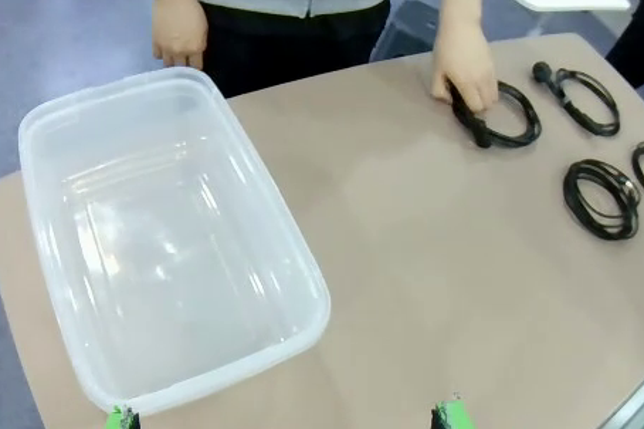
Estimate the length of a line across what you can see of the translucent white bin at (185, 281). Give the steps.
Physical span ≈ 21.3 cm
Edges: (44, 276), (281, 197)
Span in the image = √((281 − 44)² + (276 − 197)²) = 250 px
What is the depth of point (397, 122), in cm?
68.0
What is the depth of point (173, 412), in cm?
46.5
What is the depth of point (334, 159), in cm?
63.1
